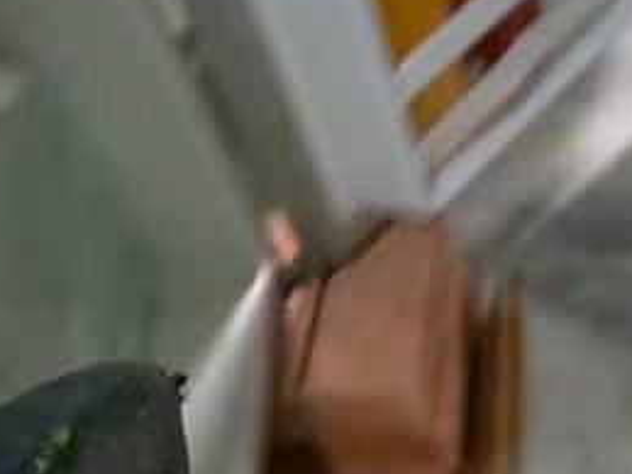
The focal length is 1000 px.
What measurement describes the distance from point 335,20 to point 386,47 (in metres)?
0.052

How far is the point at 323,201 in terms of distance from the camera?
2.419ft

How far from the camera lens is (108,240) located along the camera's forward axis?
2.327 ft

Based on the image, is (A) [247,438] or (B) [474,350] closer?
(A) [247,438]

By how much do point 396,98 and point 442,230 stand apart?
20.4cm

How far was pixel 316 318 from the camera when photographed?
77.9cm

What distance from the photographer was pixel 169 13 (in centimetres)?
62.1

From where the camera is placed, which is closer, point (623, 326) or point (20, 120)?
point (20, 120)

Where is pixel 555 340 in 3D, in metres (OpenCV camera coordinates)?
(0.228, 0.098, 0.928)

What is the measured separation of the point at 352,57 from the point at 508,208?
1.516 ft

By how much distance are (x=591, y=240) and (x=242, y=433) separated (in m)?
0.481

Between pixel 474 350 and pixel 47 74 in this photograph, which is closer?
pixel 47 74

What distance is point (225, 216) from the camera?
28.75 inches

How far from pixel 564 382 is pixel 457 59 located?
0.336 meters

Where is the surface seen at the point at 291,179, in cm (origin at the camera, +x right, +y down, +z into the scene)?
(-1.6, -3.9, 71.4)

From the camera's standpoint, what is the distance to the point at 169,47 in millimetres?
629

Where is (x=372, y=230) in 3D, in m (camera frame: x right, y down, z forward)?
(0.046, -0.004, 0.806)

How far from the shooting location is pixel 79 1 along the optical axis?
1.997 feet

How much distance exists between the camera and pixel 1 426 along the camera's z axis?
0.079m

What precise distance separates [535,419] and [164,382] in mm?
824

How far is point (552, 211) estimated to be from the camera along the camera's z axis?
3.403 feet
